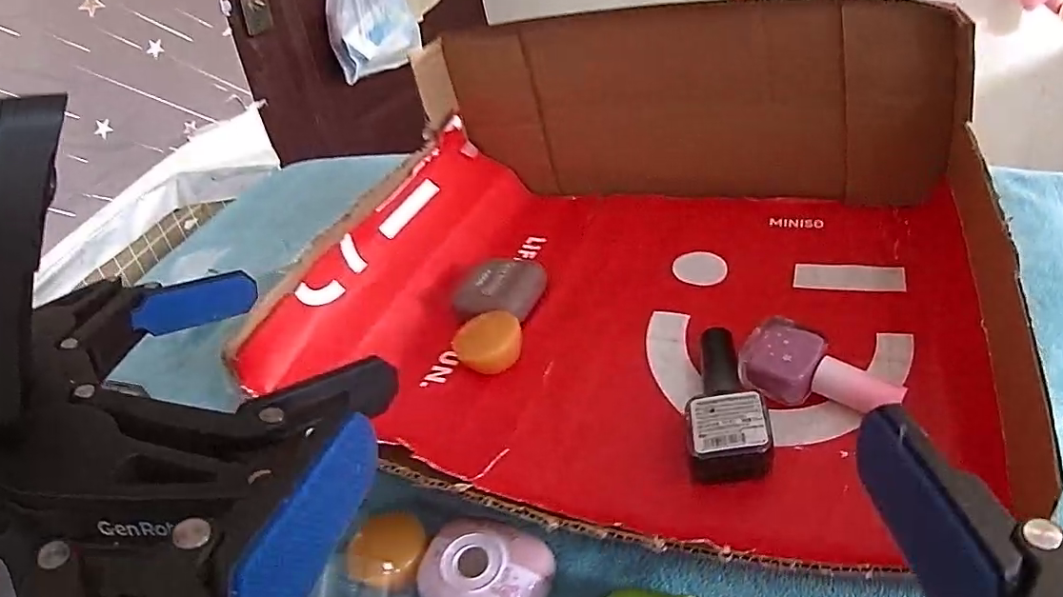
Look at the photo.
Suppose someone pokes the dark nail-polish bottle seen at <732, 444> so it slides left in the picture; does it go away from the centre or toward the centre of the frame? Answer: toward the centre
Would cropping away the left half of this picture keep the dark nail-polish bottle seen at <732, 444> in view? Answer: yes
